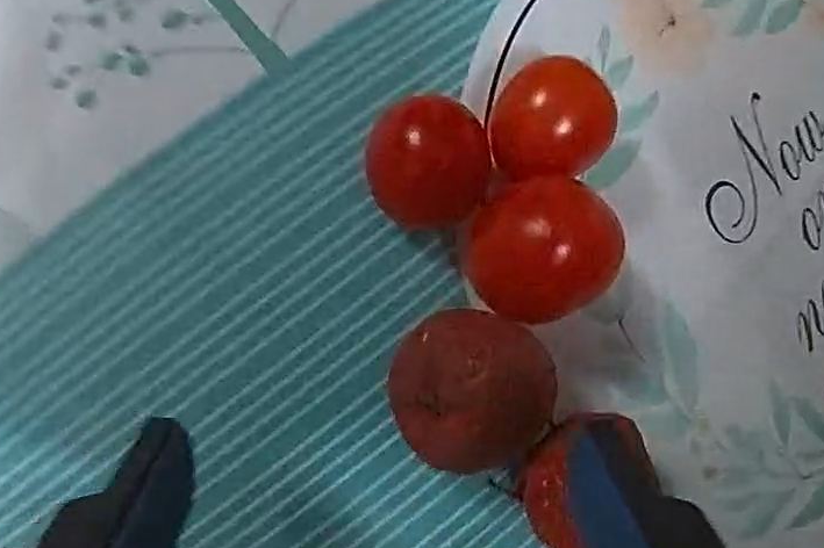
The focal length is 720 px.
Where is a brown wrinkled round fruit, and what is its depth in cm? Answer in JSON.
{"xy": [468, 379], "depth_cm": 12.9}
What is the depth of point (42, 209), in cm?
15.0
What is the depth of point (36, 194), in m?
0.15
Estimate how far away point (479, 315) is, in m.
0.14
